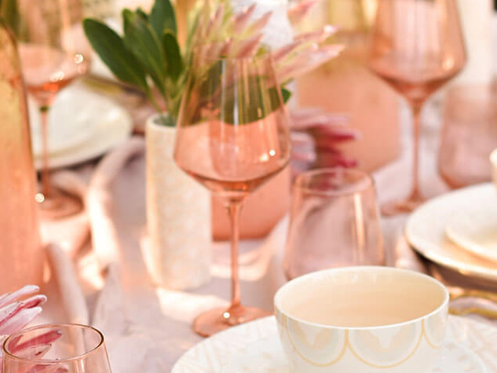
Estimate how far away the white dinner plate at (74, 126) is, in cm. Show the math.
Edges: (30, 123), (133, 123)
Physical size ≈ 13.5 cm
Size in the image = 133 − 30 = 103 px
Focal length ≈ 990 px
Depth = focal length × physical size / size in the image = 990 × 13.5 / 103 = 129.8 cm
